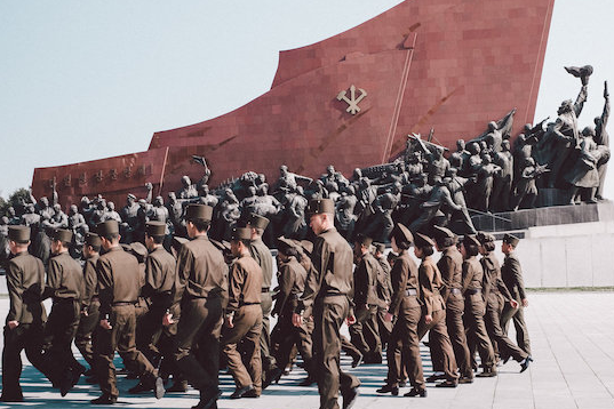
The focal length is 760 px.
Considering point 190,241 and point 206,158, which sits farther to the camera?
point 206,158

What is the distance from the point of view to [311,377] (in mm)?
7405

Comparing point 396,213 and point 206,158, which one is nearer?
point 396,213

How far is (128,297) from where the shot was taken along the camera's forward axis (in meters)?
6.53

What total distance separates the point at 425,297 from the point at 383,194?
14.8 meters

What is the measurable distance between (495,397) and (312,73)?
20.4m

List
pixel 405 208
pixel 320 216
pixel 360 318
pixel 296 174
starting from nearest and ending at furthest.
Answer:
1. pixel 320 216
2. pixel 360 318
3. pixel 405 208
4. pixel 296 174

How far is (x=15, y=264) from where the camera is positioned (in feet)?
21.3

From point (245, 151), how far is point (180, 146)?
8.76ft

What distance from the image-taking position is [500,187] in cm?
2167

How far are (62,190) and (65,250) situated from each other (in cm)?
2353

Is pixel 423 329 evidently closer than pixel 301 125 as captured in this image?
Yes

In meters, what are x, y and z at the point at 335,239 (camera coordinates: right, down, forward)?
(0.21, 0.26, 5.68)

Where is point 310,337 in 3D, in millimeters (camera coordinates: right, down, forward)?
(34, 1327, 7581)

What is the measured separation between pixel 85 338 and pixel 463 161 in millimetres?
15519

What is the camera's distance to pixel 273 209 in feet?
75.0

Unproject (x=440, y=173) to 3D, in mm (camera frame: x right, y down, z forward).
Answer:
(3694, -870, 21023)

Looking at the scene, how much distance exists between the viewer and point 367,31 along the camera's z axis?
25591mm

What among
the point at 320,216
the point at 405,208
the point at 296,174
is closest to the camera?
the point at 320,216

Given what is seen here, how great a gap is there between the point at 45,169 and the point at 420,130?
14887 millimetres

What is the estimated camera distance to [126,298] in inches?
257

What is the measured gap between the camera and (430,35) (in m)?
24.4

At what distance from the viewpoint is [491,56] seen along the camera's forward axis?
23596mm
